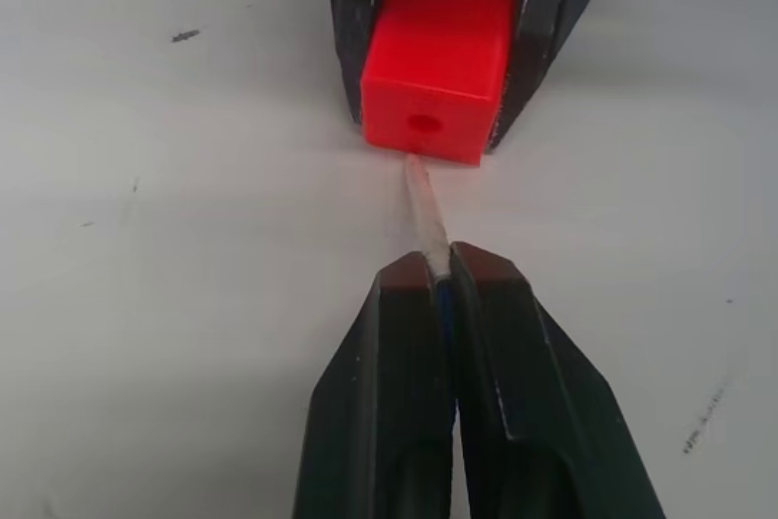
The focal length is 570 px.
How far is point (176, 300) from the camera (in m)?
0.121
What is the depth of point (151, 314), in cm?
12.0
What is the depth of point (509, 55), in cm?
12.0
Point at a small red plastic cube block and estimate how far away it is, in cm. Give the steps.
Location: (434, 75)
Opposite edges: (368, 54), (503, 80)
Apparent size = sqrt((503 - 368)^2 + (80 - 54)^2) = 137 px
Actual size ≈ 2.8 cm
Depth = focal length * actual size / apparent size = 570 * 2.8 / 137 = 11.6 cm
